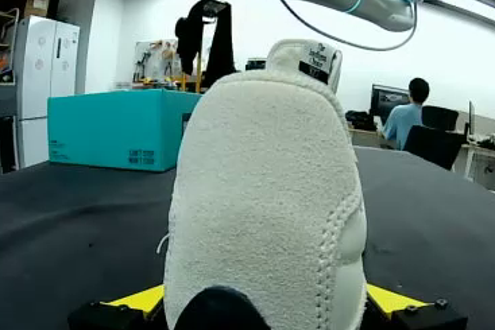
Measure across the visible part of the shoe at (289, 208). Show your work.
Actual span ≈ 5.1 cm
Edges: (171, 199), (365, 215)
Span in the image = √((365 − 171)² + (215 − 199)²) = 195 px
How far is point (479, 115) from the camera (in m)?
2.854
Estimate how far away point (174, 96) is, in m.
0.472
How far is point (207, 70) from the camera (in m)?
2.339
